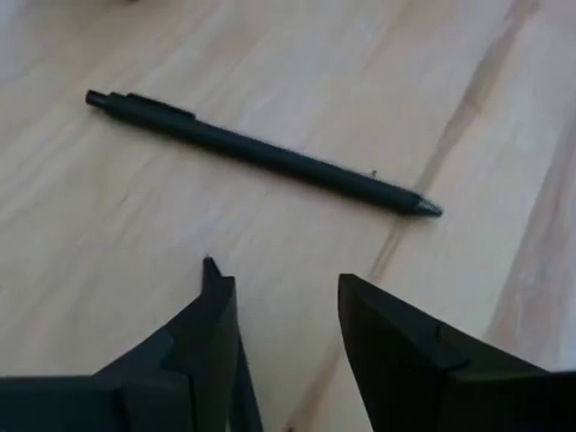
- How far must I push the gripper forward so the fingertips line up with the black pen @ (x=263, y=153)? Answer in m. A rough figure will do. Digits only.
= 0.05
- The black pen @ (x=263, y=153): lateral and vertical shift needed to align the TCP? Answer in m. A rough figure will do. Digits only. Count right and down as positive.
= [0.00, -0.03]
